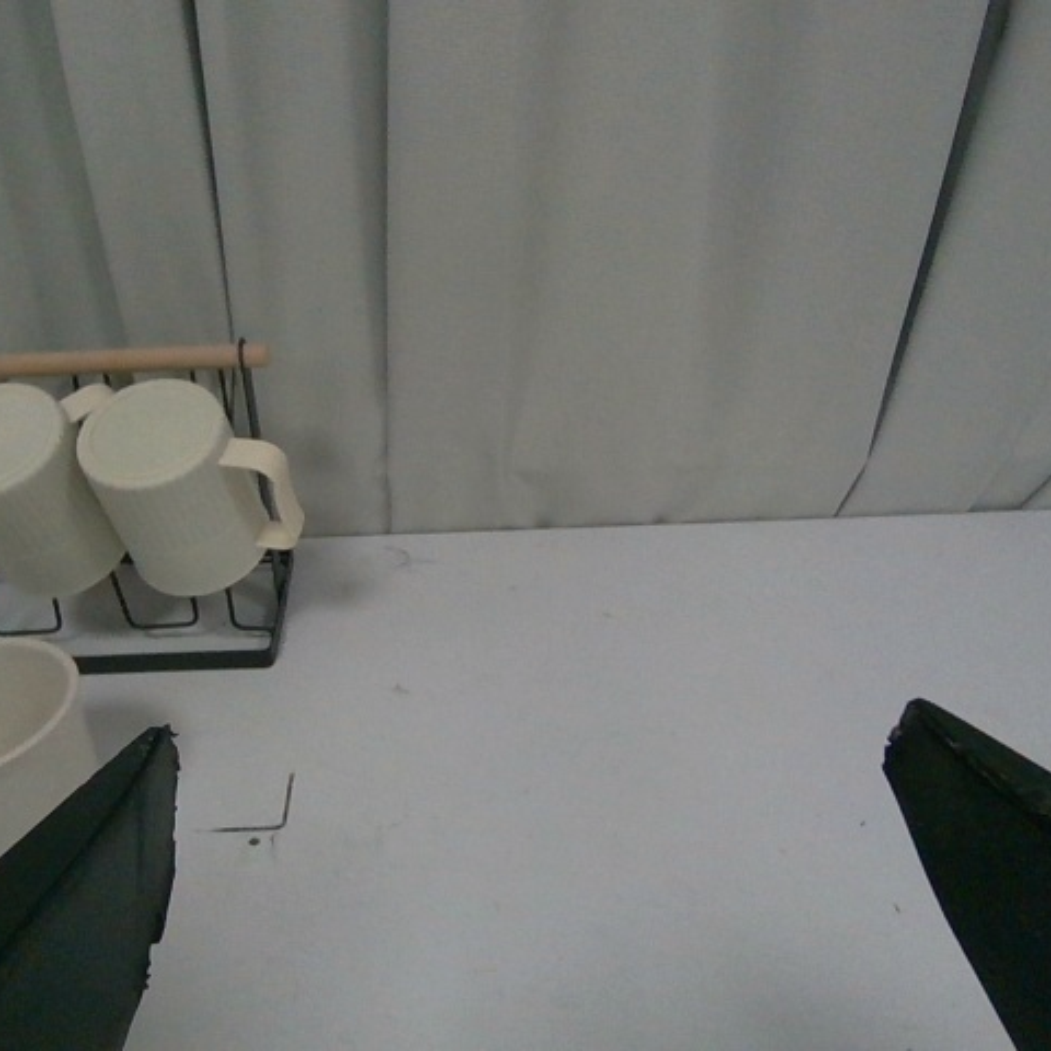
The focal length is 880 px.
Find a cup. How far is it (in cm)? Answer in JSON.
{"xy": [171, 476], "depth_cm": 41.6}
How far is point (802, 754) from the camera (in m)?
0.45
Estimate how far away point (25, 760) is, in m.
0.34
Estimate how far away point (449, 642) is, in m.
0.54
